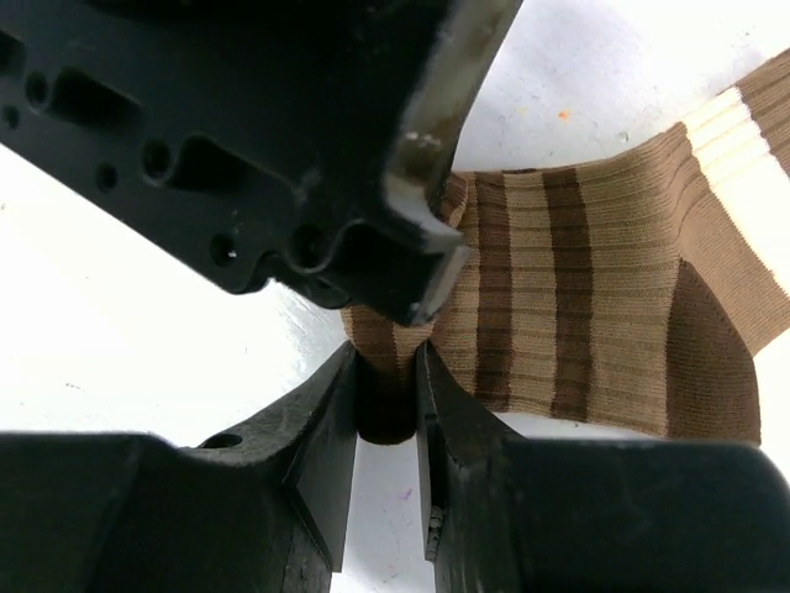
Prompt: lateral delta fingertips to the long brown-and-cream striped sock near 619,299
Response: right 7.1 cm

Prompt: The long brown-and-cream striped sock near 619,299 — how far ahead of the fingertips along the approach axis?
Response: approx. 1.3 cm

